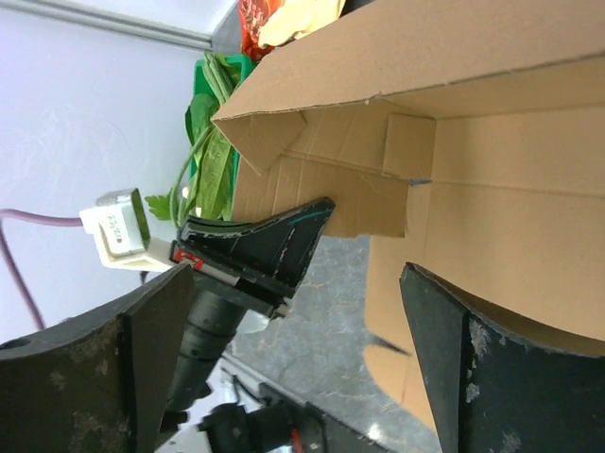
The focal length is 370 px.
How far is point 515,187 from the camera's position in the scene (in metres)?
0.288

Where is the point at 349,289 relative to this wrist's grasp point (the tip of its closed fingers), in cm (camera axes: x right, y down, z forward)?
(6.3, 6.0, 31.4)

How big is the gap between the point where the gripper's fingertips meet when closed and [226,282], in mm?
132

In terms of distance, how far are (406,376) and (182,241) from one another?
27.8cm

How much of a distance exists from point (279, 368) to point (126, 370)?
1.875ft

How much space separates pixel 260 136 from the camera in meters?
0.262

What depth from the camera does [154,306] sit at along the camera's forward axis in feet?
0.366

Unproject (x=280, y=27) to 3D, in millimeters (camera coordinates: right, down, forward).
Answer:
(-28, -269, 495)

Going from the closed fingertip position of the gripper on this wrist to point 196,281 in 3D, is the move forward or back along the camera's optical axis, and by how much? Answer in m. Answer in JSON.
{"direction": "forward", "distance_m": 0.112}

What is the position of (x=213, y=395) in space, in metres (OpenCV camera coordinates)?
(-0.205, 0.396, 0.860)

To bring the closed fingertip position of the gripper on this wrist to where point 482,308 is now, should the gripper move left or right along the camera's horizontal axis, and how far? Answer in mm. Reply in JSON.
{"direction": "right", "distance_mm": 50}

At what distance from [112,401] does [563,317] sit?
11.64 inches

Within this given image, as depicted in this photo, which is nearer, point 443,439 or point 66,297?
point 443,439

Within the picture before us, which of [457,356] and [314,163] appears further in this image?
[314,163]

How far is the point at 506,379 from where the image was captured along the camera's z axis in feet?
0.247

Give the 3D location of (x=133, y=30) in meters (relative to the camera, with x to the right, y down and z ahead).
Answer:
(-0.356, -0.419, 0.779)

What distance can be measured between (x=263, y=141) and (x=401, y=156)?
13.6 cm

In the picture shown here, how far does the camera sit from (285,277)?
298mm

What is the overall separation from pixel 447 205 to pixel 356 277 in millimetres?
154

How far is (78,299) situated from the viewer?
2.347 ft

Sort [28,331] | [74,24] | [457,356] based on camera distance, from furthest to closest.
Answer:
[74,24]
[28,331]
[457,356]

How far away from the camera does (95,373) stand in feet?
0.261

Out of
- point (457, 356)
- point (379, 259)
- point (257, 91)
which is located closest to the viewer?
point (457, 356)

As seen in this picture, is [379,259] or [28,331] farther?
[28,331]

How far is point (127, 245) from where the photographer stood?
24.7 cm

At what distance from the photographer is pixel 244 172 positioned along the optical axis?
27.8 cm

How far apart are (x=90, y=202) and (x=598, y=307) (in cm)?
79.8
